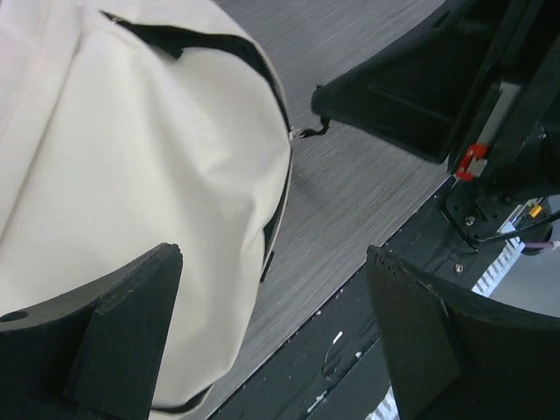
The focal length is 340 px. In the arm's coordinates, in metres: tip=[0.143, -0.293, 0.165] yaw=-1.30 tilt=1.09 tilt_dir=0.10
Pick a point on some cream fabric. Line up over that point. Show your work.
Cream fabric: pixel (131, 157)
Where the gripper would land: (240, 260)
Offset right in the picture ~ -0.068 m
Offset up in the picture ~ 0.062 m
Picture right, in the arm's axes = (cos(yaw), sin(yaw)) = (cos(-1.30), sin(-1.30)) = (0.267, -0.964)
Picture up, in the arm's axes = (-sin(yaw), cos(yaw)) = (0.964, 0.267)
Move = offset right * picture right + offset up * picture up = -0.068 * (0.267, -0.964) + 0.062 * (0.964, 0.267) = (0.042, 0.082) m
Goal = tip + move = (0.143, -0.293) + (0.042, 0.082) = (0.185, -0.211) m
Distance to move = sqrt(0.042**2 + 0.082**2) = 0.092 m
Lined up to begin with (within 0.02 m)? 0.092 >= 0.02, so no
